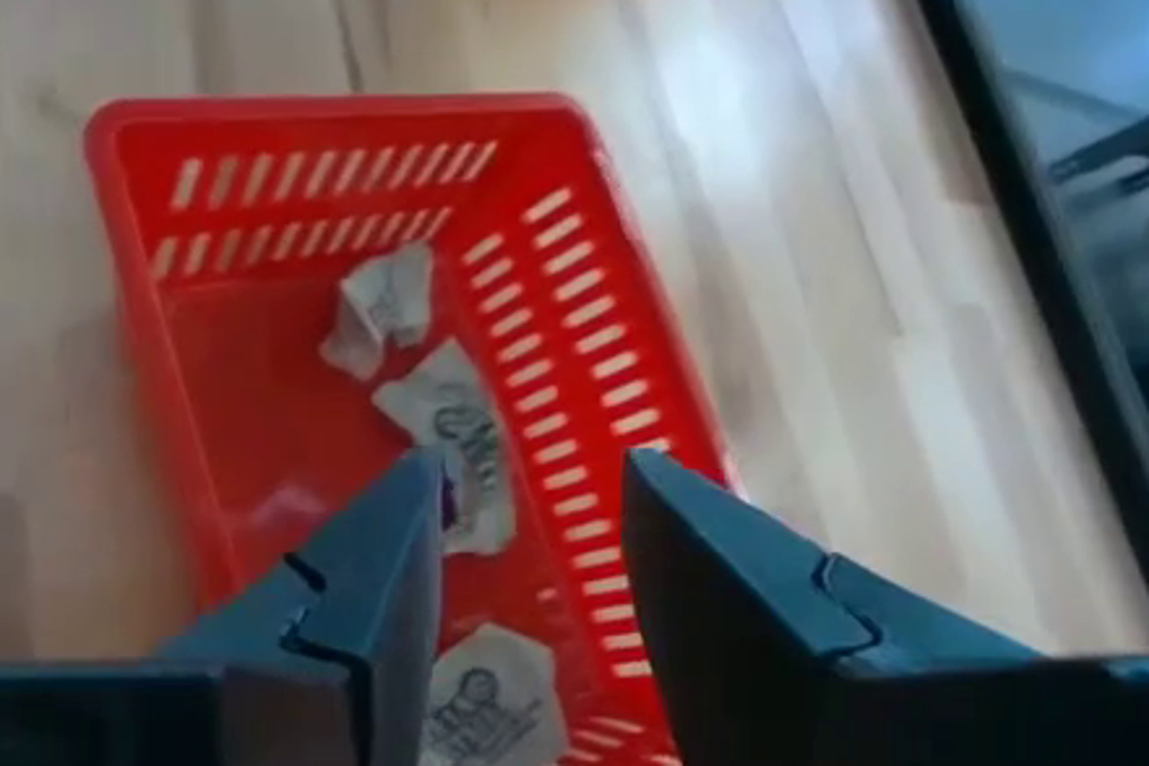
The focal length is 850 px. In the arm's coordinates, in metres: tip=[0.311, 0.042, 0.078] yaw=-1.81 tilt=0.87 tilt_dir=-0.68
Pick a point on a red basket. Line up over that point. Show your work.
Red basket: pixel (261, 194)
Where the gripper would land: (321, 585)
Offset right in the image: about -0.030 m
Offset up in the image: about 0.069 m
Image right, in the arm's axes = (cos(yaw), sin(yaw)) = (cos(-1.81), sin(-1.81)) = (-0.237, -0.972)
Image up, in the arm's axes = (-sin(yaw), cos(yaw)) = (0.972, -0.237)
Move = offset right * image right + offset up * image up = -0.030 * (-0.237, -0.972) + 0.069 * (0.972, -0.237) = (0.074, 0.013) m
New position = tip + move = (0.311, 0.042) + (0.074, 0.013) = (0.385, 0.055) m
Distance to move = sqrt(0.074^2 + 0.013^2) = 0.075 m
Already lined up (within 0.02 m)? 0.075 >= 0.02, so no
